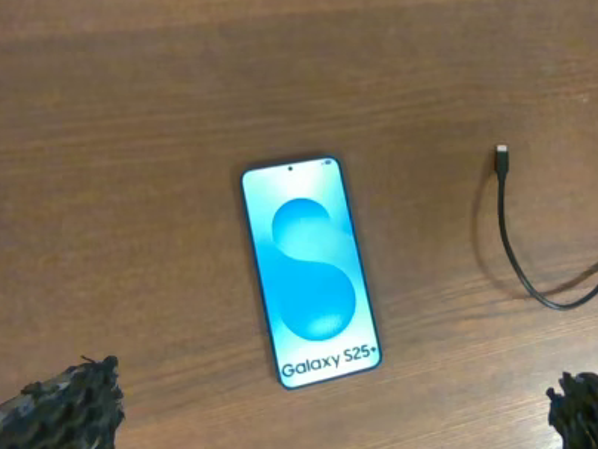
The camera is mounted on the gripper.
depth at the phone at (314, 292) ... 35 cm.
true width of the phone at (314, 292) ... 7 cm.
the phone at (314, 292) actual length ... 16 cm.
